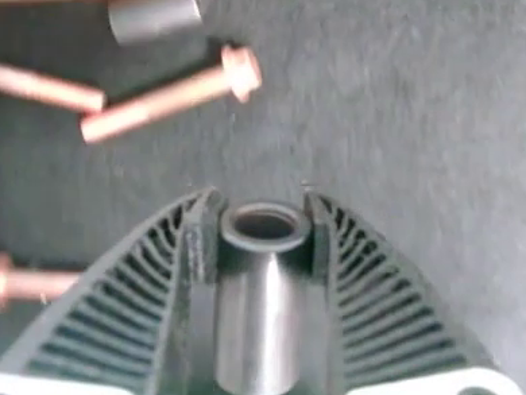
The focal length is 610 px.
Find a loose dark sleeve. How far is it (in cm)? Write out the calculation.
Location: (154, 12)
Edges: (109, 26), (197, 1)
Apparent span = sqrt((197 - 109)**2 + (26 - 1)**2) = 91 px
Physical span ~ 3.6 cm
Depth = focal length * physical span / apparent span = 610 * 3.6 / 91 = 24.1 cm
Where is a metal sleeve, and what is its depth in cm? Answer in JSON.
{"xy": [254, 304], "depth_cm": 12.0}
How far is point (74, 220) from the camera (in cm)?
26.5
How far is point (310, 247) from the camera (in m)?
0.121
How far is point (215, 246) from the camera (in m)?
0.121
